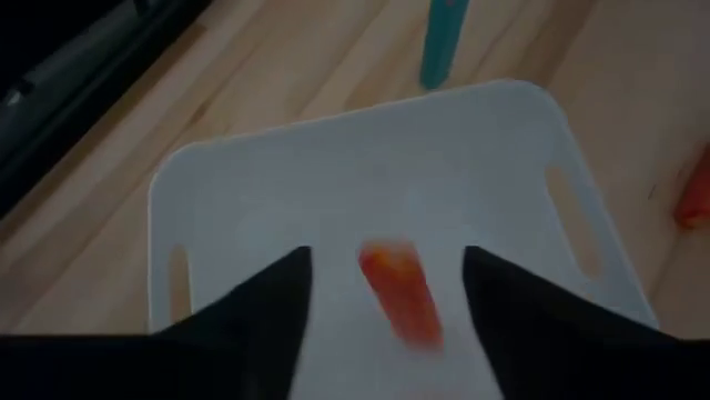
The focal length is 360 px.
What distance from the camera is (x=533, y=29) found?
284 mm

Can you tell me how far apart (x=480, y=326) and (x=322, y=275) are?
14.1 cm

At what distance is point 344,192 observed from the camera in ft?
0.792

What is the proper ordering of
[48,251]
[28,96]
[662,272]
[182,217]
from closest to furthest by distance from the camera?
1. [182,217]
2. [662,272]
3. [48,251]
4. [28,96]

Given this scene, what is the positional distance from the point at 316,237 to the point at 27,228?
0.682 feet

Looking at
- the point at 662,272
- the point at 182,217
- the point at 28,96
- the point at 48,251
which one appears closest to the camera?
the point at 182,217

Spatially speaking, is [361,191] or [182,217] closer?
[182,217]

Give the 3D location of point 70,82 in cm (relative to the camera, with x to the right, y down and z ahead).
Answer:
(-21.6, -9.1, 26.7)

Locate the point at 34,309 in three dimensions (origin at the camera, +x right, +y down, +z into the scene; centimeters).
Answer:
(-21.1, 6.9, 23.3)

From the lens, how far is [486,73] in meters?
0.273

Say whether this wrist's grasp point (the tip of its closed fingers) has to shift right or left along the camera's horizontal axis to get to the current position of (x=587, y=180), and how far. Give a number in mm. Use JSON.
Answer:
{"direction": "right", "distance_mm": 93}

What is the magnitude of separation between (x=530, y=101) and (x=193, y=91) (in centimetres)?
24.2

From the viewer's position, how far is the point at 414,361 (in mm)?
209

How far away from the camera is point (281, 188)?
0.765ft

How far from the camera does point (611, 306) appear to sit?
0.215 metres

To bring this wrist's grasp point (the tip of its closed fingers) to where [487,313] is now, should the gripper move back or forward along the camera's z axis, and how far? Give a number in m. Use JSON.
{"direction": "back", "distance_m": 0.019}

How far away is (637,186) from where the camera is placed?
0.238 meters

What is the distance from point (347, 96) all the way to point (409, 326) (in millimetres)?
170

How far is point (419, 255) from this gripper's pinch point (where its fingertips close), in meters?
0.121

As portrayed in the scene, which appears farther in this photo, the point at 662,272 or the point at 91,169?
the point at 91,169

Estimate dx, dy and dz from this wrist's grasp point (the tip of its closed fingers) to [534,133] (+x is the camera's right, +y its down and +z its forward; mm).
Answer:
(81, -55, 74)

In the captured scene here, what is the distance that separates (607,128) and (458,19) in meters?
0.135

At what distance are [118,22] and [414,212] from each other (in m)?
0.280

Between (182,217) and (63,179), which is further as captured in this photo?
(63,179)

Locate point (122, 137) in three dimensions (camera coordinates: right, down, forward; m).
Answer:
(-0.179, -0.051, 0.271)

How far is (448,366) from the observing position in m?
0.208

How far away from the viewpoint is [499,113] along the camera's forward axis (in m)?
0.189
